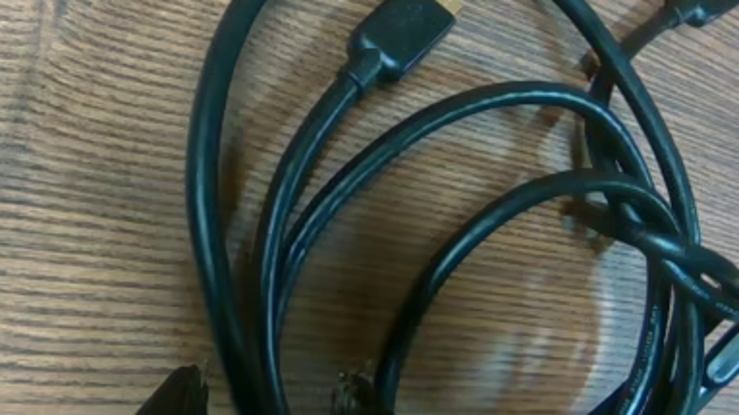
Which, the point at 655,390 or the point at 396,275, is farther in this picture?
the point at 655,390

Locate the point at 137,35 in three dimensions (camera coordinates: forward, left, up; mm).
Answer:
(115, 45, 33)

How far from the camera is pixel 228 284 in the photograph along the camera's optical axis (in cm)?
12.2

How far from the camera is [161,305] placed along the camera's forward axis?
0.123m

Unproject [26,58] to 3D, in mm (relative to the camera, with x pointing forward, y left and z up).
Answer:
(104, 61, 27)

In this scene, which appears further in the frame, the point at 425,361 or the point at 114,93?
the point at 425,361

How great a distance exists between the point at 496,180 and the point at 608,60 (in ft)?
0.146

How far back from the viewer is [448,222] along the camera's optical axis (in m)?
0.163

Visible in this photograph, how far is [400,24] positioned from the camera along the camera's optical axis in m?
0.138

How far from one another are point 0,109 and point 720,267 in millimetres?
171

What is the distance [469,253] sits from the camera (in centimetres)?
16.0

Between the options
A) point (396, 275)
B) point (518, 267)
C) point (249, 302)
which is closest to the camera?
point (249, 302)

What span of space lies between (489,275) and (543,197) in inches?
0.99

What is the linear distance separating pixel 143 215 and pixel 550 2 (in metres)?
0.123

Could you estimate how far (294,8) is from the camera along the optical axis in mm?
133

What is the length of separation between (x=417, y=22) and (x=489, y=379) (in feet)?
0.319

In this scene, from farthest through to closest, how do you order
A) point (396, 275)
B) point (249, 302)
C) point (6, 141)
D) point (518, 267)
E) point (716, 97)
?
point (716, 97), point (518, 267), point (396, 275), point (249, 302), point (6, 141)

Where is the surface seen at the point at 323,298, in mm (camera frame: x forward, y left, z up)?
(145, 11, -21)

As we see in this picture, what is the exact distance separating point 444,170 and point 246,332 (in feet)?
0.215

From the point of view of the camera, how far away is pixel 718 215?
0.755 feet

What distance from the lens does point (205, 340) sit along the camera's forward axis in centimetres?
12.9

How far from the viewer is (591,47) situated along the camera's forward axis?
176mm
